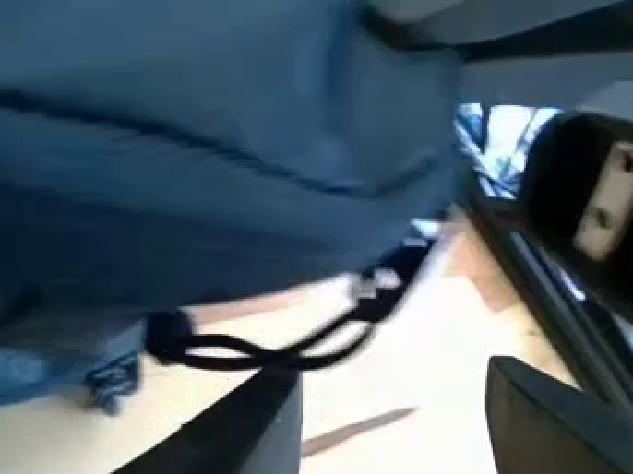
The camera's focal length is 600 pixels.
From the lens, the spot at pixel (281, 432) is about 7.9 centimetres away.
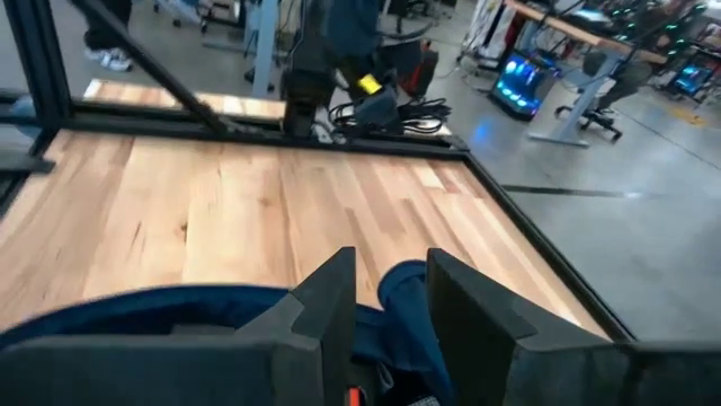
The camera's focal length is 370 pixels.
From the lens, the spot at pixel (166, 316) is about 31.2 centimetres away.
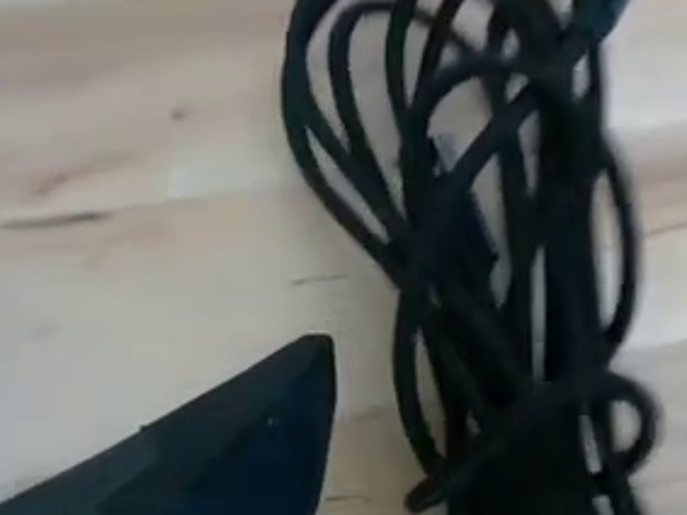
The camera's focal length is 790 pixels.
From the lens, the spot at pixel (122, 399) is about 15.6 centimetres away.
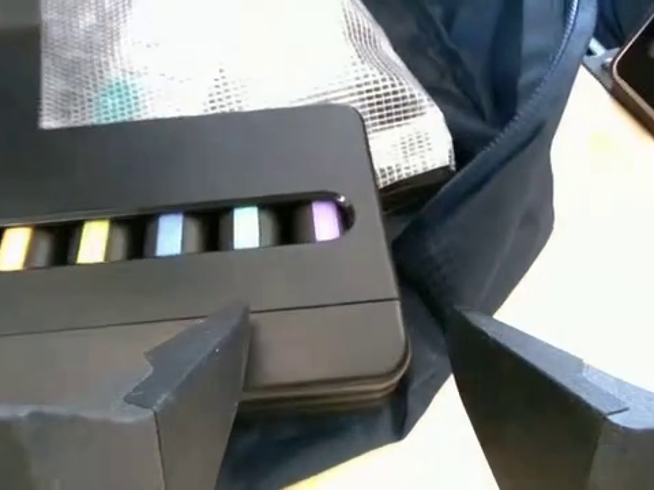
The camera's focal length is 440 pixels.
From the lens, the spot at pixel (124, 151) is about 13.7 centimetres away.
